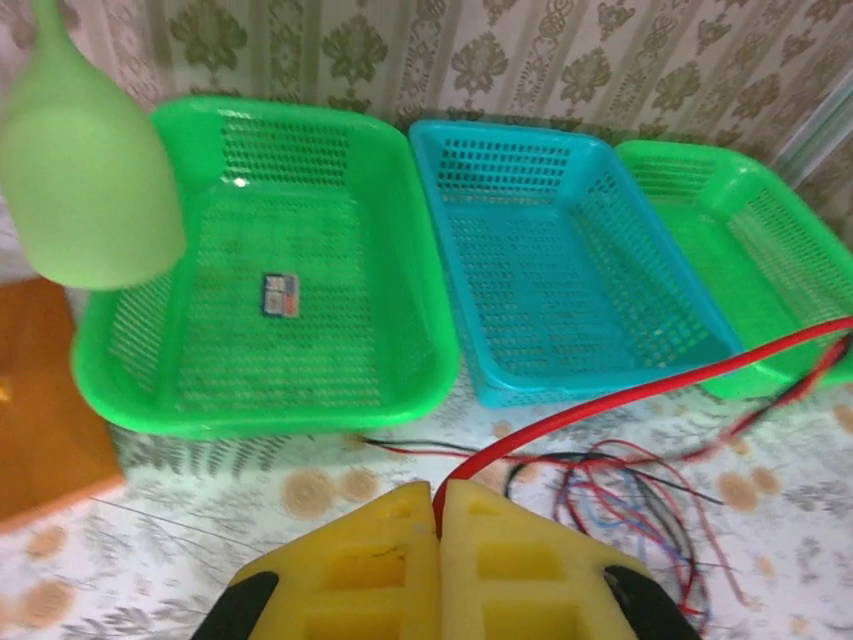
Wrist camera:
Q: What's farther from the viewpoint: the green basket at [300, 319] or the blue basket at [581, 303]?
A: It's the blue basket.
Q: Let's figure out how wide the small sticker at [280, 303] is.
A: 3 cm or so.
Q: What's nearer the camera in this picture, the wooden block at [57, 454] or the small sticker at [280, 303]?
A: The wooden block is closer.
